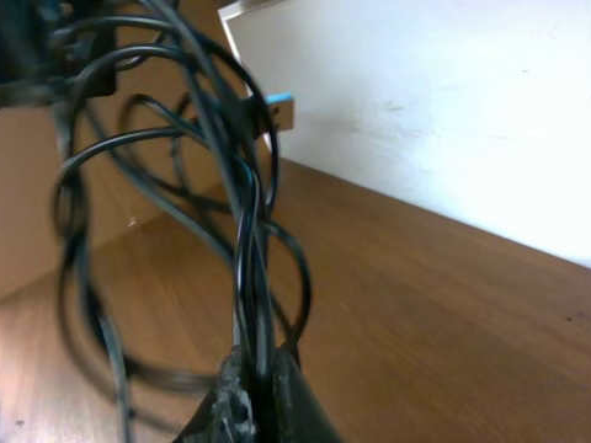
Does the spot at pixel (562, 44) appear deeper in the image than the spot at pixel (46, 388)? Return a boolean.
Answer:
false
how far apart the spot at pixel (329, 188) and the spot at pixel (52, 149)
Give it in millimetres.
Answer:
602 millimetres
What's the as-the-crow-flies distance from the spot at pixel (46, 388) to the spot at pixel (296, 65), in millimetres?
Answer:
705 millimetres
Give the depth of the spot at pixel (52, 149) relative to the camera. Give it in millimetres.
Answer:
824 millimetres
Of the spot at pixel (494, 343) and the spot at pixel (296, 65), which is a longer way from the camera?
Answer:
the spot at pixel (296, 65)
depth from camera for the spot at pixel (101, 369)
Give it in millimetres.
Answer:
574 millimetres
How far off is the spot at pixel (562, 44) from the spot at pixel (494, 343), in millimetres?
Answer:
303 millimetres
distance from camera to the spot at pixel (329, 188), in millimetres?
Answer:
849 millimetres
